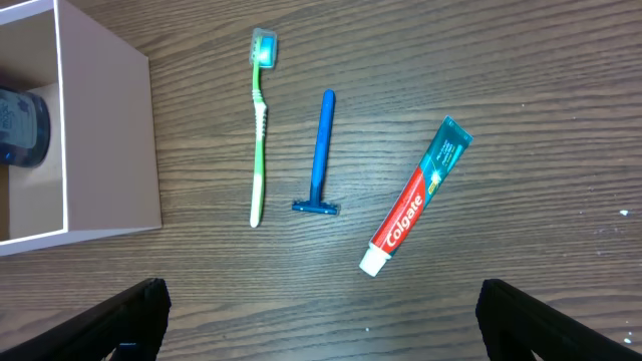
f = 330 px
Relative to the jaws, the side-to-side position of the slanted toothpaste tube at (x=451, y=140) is 11.1 cm to the right.
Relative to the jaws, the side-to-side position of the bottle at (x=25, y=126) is 29.8 cm to the left.
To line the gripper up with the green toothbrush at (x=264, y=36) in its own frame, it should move 5.4 cm to the left and 6.6 cm up.
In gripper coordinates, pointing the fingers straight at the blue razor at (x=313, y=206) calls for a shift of 0.5 cm to the left and 7.1 cm down.
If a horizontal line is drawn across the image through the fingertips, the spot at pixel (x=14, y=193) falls above it.
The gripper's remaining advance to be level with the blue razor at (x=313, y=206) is 18.2 cm.
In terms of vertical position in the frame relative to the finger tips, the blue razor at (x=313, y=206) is further up.
